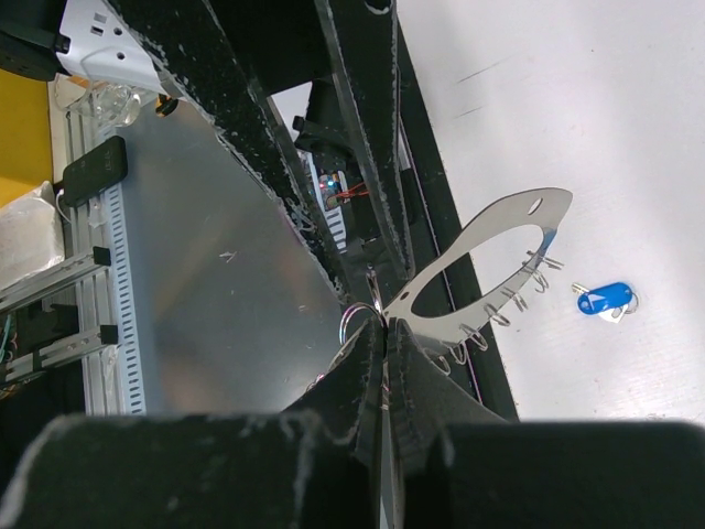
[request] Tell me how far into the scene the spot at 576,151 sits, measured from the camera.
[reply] 18.1 inches
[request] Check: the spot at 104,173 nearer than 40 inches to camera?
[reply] yes
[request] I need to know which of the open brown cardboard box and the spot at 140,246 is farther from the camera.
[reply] not found
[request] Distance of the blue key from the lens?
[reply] 16.8 inches
